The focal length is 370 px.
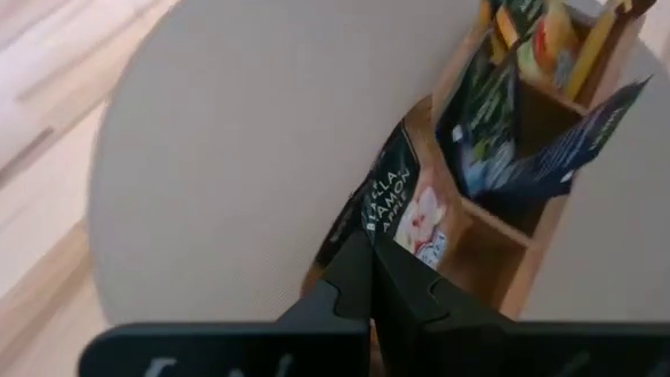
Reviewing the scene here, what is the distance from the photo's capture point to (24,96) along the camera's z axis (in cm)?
20.7

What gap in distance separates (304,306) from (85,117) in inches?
8.05

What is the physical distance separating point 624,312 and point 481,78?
153 mm

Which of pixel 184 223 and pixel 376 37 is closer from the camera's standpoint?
pixel 184 223

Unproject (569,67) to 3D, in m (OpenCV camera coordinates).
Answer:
(0.132, -0.068, 0.205)

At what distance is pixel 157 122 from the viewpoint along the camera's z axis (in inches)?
8.19

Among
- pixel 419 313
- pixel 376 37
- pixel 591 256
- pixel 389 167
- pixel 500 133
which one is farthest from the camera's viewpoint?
pixel 376 37

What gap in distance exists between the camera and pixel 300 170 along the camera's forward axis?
20.7 centimetres

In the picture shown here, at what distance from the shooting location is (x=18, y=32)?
0.22 metres

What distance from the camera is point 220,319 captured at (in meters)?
0.18

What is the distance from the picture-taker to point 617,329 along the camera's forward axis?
0.04 m

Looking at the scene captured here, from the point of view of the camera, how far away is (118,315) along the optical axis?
0.575ft

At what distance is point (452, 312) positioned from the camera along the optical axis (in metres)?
0.06

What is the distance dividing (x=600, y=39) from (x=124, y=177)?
264 mm

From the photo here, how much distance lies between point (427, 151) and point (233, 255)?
4.50 inches

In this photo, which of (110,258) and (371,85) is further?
(371,85)

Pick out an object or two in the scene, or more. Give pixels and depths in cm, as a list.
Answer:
- pale tea sachet (408, 213): 12.1 cm

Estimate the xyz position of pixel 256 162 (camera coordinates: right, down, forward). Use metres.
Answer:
(-0.044, -0.014, 0.206)
